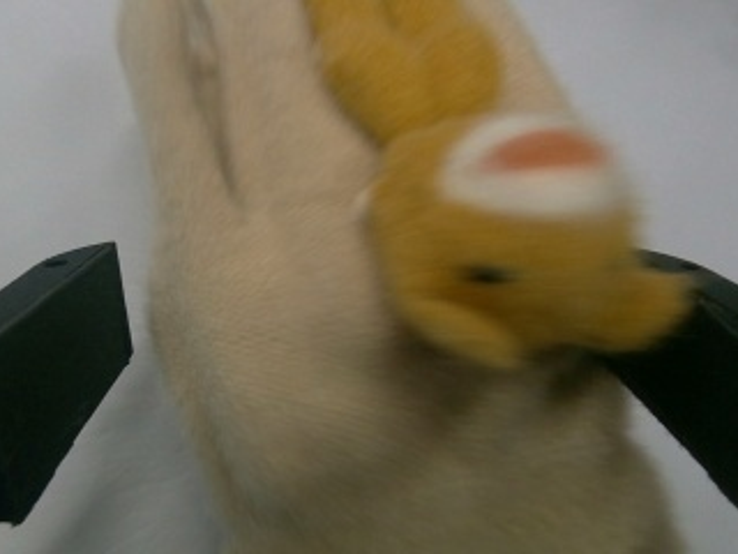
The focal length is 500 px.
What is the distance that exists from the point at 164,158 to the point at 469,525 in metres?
0.09

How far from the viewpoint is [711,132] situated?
15.7 cm

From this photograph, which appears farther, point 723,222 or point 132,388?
point 723,222

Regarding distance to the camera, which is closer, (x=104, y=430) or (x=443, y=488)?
(x=443, y=488)

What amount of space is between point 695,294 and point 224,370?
72 millimetres

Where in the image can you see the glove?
[305,382]

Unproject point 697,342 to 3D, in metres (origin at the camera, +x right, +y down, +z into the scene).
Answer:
(0.044, 0.009, 0.071)

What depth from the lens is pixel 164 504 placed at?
0.10 metres

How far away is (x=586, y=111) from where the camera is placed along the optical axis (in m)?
0.15

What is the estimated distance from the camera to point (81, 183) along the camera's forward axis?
0.394ft

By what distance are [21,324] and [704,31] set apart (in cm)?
20.4

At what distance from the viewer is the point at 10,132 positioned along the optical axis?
0.12 m

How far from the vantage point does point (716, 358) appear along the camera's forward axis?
0.221ft

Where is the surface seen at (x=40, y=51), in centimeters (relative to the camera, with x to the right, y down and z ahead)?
(-8.8, -6.1, 12.7)

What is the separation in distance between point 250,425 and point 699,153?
15.0 cm

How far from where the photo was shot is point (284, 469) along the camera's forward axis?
3.14 inches

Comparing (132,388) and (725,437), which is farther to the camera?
(132,388)

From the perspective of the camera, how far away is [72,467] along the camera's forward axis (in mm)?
103
